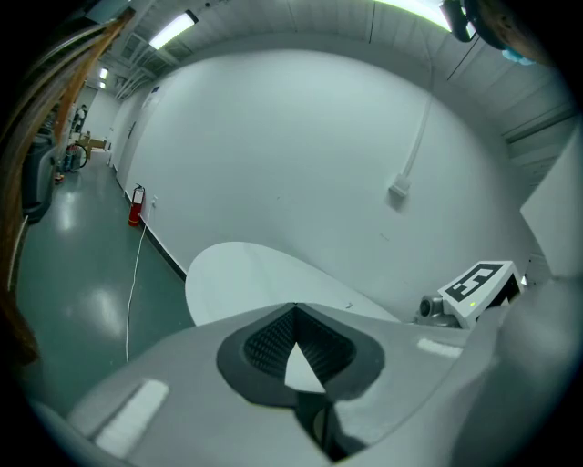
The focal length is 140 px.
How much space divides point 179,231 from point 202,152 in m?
0.628

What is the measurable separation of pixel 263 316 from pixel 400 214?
0.775 metres

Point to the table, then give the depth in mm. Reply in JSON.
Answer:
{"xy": [245, 273], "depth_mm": 365}

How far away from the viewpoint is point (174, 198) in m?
0.908

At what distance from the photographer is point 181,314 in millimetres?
710

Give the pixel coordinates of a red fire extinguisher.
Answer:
(137, 205)

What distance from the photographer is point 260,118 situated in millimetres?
689

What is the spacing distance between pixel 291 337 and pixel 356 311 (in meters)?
0.486

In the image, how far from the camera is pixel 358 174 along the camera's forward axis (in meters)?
0.616

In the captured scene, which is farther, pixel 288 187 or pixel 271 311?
pixel 288 187

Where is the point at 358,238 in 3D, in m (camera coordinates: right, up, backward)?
(0.329, -0.013, -0.651)

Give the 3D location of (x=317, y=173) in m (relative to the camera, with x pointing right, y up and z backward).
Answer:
(0.126, 0.318, -0.661)

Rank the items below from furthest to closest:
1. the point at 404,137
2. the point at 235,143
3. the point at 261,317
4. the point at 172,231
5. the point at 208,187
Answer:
the point at 172,231
the point at 208,187
the point at 235,143
the point at 404,137
the point at 261,317

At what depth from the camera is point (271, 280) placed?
1.313 feet

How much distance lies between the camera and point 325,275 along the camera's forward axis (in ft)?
2.199

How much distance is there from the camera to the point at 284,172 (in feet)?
2.287

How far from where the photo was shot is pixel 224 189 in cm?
78.8

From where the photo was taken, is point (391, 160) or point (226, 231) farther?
point (226, 231)

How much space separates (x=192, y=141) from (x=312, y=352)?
1373mm
